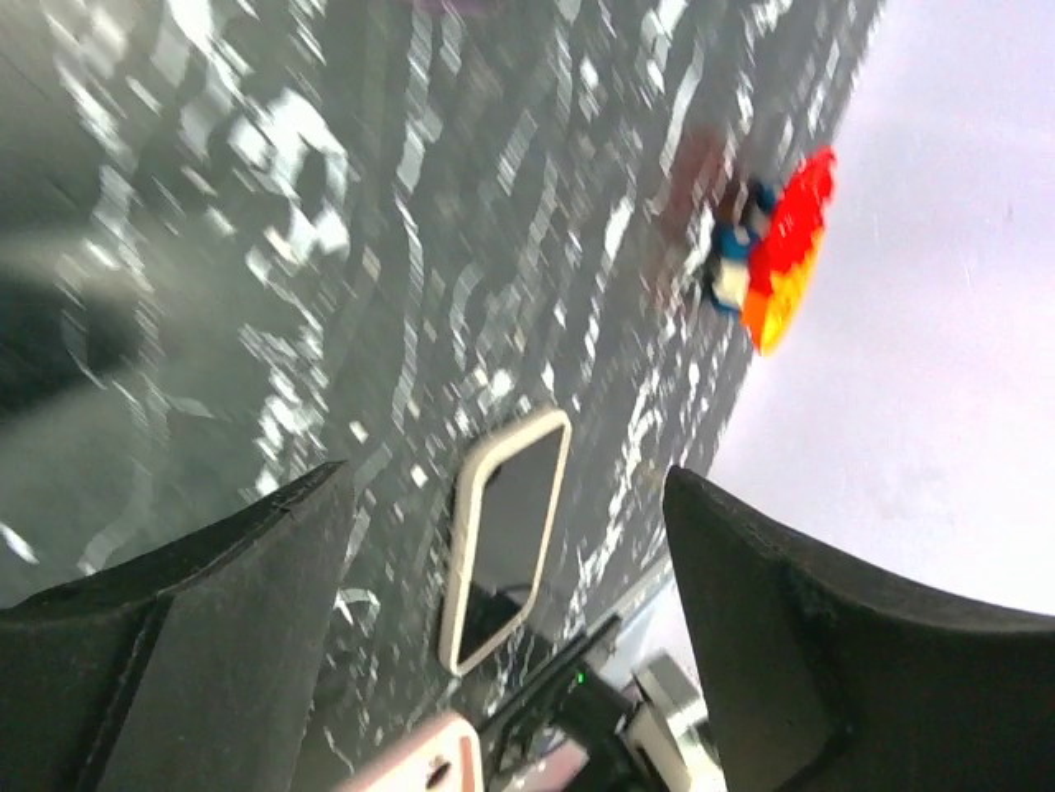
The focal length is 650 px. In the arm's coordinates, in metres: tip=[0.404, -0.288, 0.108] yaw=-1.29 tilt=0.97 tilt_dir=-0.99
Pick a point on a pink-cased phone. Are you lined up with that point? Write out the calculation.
Pink-cased phone: at (437, 758)
Spot straight below the gripper: (287, 369)
Error right in the image: about 0.001 m
Error up in the image: about -0.181 m
Image right, in the arm's axes = (cos(yaw), sin(yaw)) = (cos(-1.29), sin(-1.29)) = (0.277, -0.961)
Image up, in the arm's axes = (-sin(yaw), cos(yaw)) = (0.961, 0.277)
Move = error right * image right + error up * image up = 0.001 * (0.277, -0.961) + (-0.181) * (0.961, 0.277) = (-0.174, -0.051) m
Target = tip + move = (0.404, -0.288) + (-0.174, -0.051) = (0.230, -0.339) m
Length of the move = sqrt((-0.174)^2 + (-0.051)^2) = 0.181 m
Lined up (within 0.02 m)? 0.181 >= 0.02, so no
